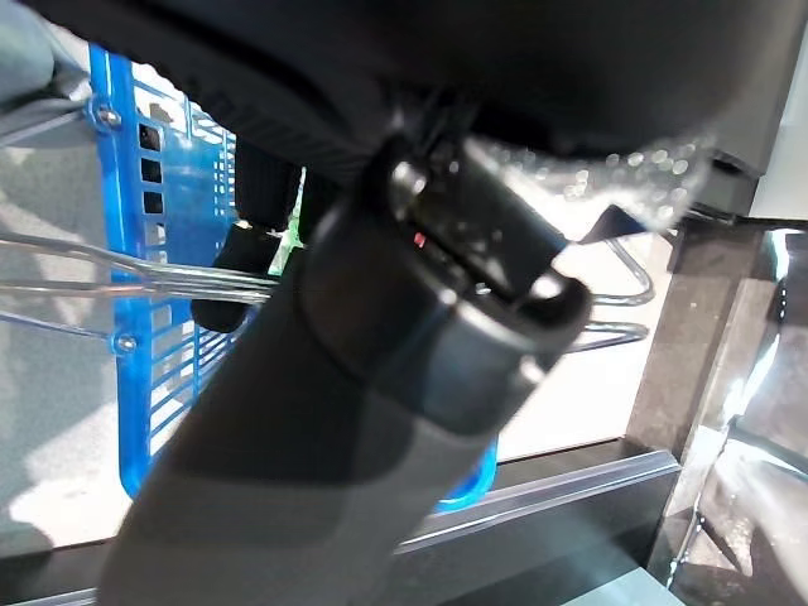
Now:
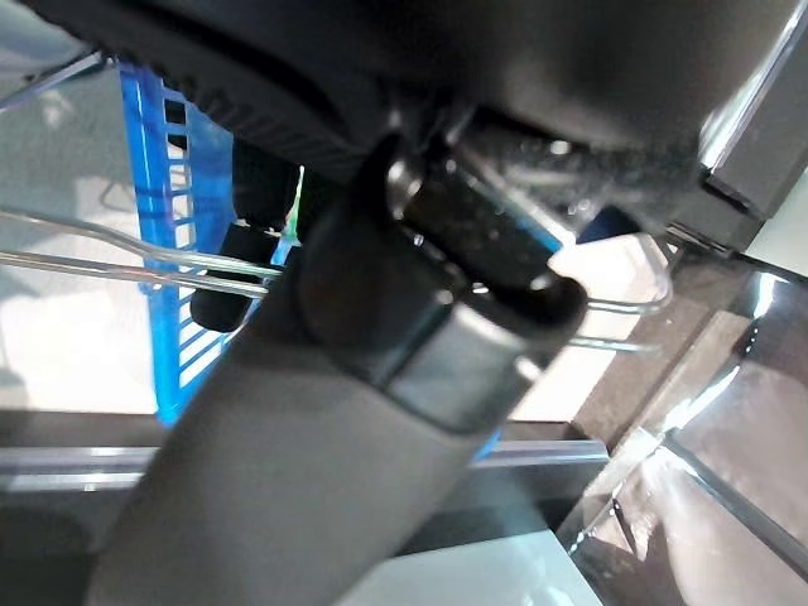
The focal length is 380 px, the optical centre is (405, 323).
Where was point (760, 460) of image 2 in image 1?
out of view
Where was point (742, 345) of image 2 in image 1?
[775, 310]
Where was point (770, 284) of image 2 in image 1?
[783, 241]
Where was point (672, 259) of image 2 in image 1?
[675, 242]
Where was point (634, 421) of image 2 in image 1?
[694, 418]
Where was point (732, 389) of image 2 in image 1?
[781, 359]
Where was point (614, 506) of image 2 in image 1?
[699, 521]
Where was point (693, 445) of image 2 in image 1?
[763, 428]
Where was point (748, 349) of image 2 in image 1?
[781, 313]
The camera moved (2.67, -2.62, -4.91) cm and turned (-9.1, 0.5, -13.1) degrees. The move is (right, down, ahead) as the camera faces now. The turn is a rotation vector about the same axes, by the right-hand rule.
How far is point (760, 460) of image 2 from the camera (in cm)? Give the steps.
Match in image 1: out of view, so can't triangulate
Depth ≈ 88.9 cm
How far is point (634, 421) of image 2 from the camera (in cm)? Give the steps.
Match in image 1: (694, 418)
Lens distortion: small
Without the rotation = (694, 418) rotated by (9.1, -0.5, 13.1) degrees = (657, 415)
Disparity in x = 657 − 634 = 23 px
Pixels from centre = 657 − 405 = 252 px
Depth = (focal length × move right − pixels from centre × move ahead) / disparity = (380 × 2.67 − 252 × (-4.91)) / 23 = (1014.6 − (-1237.32)) / 23 = 2251.92 / 23 = 97.9 cm
